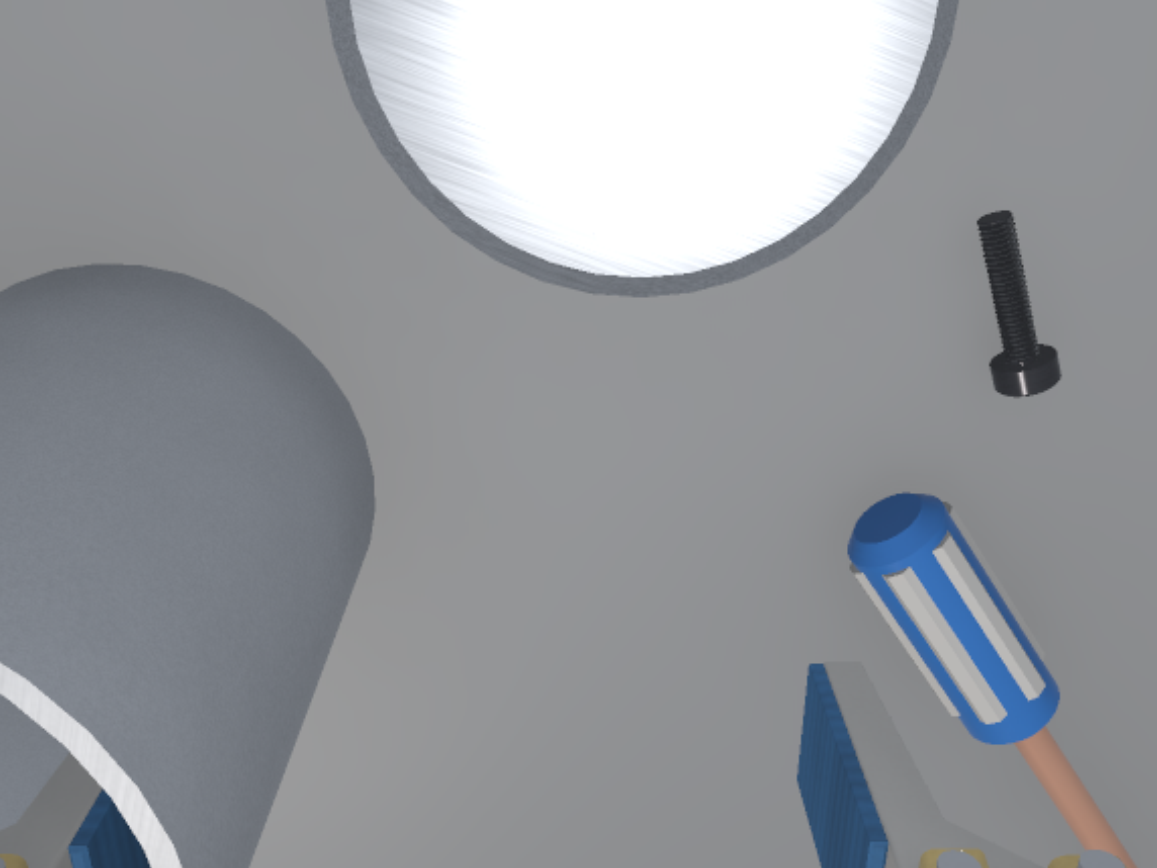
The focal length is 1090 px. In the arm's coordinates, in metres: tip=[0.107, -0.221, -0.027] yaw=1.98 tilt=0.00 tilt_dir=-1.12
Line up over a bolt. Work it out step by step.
Bolt: at (1014, 314)
Going straight down, the gripper lands at: (523, 530)
Gap right in the image ≈ 0.085 m
Gap up in the image ≈ 0.046 m
Image right, in the arm's axes = (cos(yaw), sin(yaw)) = (cos(1.98), sin(1.98)) = (-0.398, 0.917)
Image up, in the arm's axes = (-sin(yaw), cos(yaw)) = (-0.917, -0.398)
Move = gap right × image right + gap up × image up = 0.085 × (-0.398, 0.917) + 0.046 × (-0.917, -0.398) = (-0.076, 0.060) m
Target = tip + move = (0.107, -0.221) + (-0.076, 0.060) = (0.031, -0.161) m
Distance to move = √((-0.076)² + 0.060²) = 0.097 m
Lined up before moving (within 0.02 m)? 0.097 ≥ 0.02, so no
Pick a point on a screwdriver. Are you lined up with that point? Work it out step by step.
Screwdriver: at (971, 646)
Going straight down, the gripper lands at: (523, 530)
Gap right in the image ≈ 0.083 m
Gap up in the image ≈ -0.013 m
Image right, in the arm's axes = (cos(yaw), sin(yaw)) = (cos(1.98), sin(1.98)) = (-0.398, 0.917)
Image up, in the arm's axes = (-sin(yaw), cos(yaw)) = (-0.917, -0.398)
Move = gap right × image right + gap up × image up = 0.083 × (-0.398, 0.917) + (-0.013) × (-0.917, -0.398) = (-0.021, 0.081) m
Target = tip + move = (0.107, -0.221) + (-0.021, 0.081) = (0.086, -0.140) m
Distance to move = √((-0.021)² + 0.081²) = 0.084 m
Lined up (within 0.02 m)? 0.084 ≥ 0.02, so no
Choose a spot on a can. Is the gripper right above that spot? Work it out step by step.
Can: at (640, 106)
Going straight down, the gripper lands at: (523, 530)
Gap right in the image ≈ 0.018 m
Gap up in the image ≈ 0.083 m
Image right, in the arm's axes = (cos(yaw), sin(yaw)) = (cos(1.98), sin(1.98)) = (-0.398, 0.917)
Image up, in the arm's axes = (-sin(yaw), cos(yaw)) = (-0.917, -0.398)
Move = gap right × image right + gap up × image up = 0.018 × (-0.398, 0.917) + 0.083 × (-0.917, -0.398) = (-0.083, -0.017) m
Target = tip + move = (0.107, -0.221) + (-0.083, -0.017) = (0.024, -0.238) m
Distance to move = √((-0.083)² + (-0.017)²) = 0.085 m
Lined up (within 0.02 m)? 0.085 ≥ 0.02, so no
